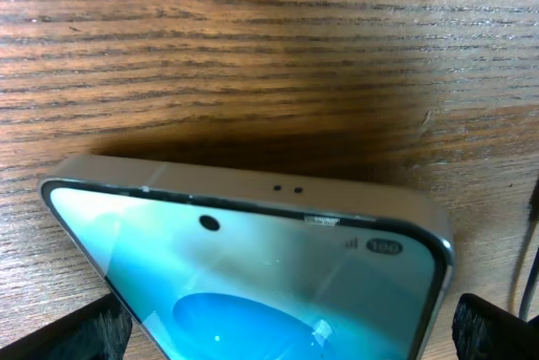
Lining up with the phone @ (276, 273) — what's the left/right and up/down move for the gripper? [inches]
Correction is 0.1 inches to the left and 1.1 inches up.
